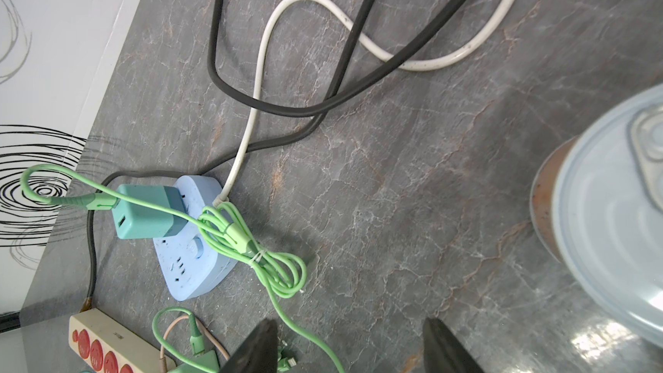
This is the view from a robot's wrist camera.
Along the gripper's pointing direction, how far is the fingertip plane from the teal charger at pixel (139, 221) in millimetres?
113
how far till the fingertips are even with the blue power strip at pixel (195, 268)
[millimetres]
118
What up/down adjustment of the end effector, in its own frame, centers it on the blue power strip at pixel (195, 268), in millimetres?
84 down
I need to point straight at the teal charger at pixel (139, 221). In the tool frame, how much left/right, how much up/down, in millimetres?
174 left, then 32 down
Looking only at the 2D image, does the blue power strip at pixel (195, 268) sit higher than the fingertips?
yes
